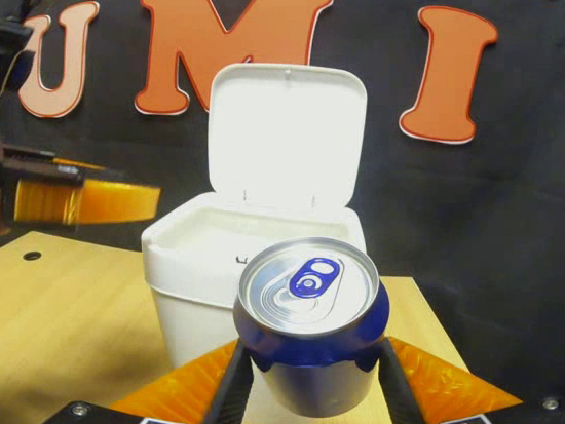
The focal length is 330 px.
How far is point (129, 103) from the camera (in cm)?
51.3
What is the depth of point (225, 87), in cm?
34.6
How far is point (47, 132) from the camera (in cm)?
54.6
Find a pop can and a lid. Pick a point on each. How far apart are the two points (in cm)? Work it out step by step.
Pop can: pixel (313, 299), depth ~ 10.9 cm
Lid: pixel (287, 121), depth ~ 35.7 cm
Offset in the image plane ~ 14.4 cm
Depth offset = 35.7 - 10.9 = 24.8 cm
Total distance = sqrt(offset in the image plane**2 + depth offset**2) = sqrt(14.4**2 + 24.8**2) = 28.7 cm
